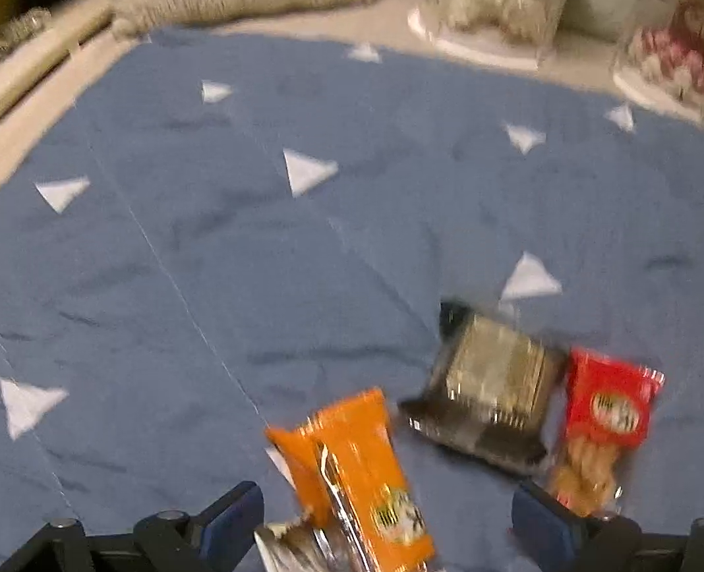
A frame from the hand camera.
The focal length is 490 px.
The actual distance between the spot at (271, 25) and the orange snack bar at (370, 488) is close to 536mm.
The spot at (184, 90) is more remote from the camera than the blue quilted blanket at (257, 238) by 93mm.
The estimated depth of the spot at (309, 114) from the camera is 379mm.
Behind the orange snack bar at (370, 488), at a greater camera distance, sits the spot at (202, 355), by 59mm.
The camera sees the spot at (517, 459) at a depth of 208mm.
The distance between the camera and the spot at (271, 25) comes out to 529mm.
The distance between the lens and the spot at (273, 203) is 315mm.
